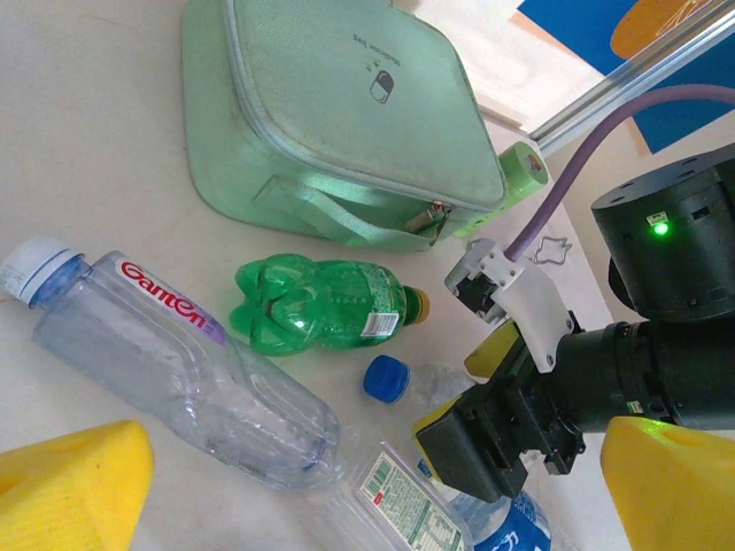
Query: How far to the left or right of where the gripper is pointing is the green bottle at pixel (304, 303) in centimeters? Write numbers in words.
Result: four centimetres to the left
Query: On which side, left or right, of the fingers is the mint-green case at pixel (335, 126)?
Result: left
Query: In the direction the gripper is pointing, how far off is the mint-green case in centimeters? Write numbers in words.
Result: twenty-four centimetres
